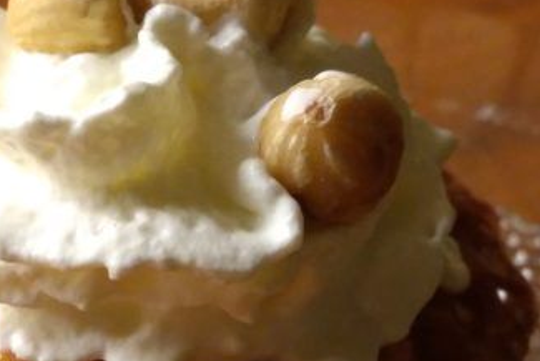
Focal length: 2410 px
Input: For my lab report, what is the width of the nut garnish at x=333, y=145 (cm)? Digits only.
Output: 1.5
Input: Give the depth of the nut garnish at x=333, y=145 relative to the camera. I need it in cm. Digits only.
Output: 25.9
